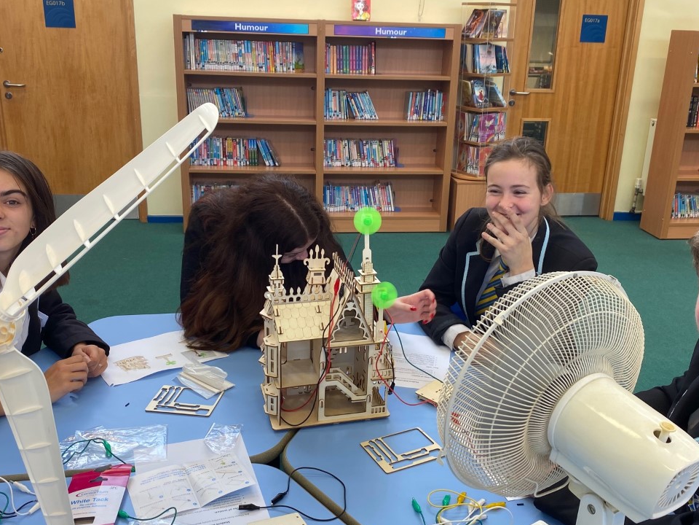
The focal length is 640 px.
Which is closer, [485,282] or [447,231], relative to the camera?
[485,282]

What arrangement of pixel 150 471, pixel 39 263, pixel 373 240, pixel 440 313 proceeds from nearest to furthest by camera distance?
pixel 39 263, pixel 150 471, pixel 440 313, pixel 373 240

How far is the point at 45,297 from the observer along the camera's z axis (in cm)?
196

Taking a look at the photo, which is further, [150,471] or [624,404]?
[150,471]

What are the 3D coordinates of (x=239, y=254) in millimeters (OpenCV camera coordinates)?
(-355, -27, 2056)

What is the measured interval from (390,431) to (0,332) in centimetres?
95

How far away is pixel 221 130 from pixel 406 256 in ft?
5.94

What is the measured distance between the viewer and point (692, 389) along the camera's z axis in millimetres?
1404

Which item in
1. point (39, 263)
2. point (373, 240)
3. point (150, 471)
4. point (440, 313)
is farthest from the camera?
point (373, 240)

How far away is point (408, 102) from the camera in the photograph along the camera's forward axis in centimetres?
527

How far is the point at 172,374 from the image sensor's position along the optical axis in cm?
178

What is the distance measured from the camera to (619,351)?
961 millimetres

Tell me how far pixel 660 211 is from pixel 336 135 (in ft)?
9.20

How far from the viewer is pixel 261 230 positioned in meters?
2.05

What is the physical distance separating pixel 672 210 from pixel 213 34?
160 inches

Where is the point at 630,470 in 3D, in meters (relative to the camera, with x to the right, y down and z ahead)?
(0.36, 0.27, 0.82)

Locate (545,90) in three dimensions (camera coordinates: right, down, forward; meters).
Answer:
(1.69, -1.49, 5.51)

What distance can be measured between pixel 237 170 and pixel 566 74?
9.63 ft

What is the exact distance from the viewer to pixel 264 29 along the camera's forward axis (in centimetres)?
471

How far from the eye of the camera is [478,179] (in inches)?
204

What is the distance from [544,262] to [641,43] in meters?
4.28

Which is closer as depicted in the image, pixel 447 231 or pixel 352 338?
pixel 352 338

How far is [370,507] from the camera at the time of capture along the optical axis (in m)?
1.27
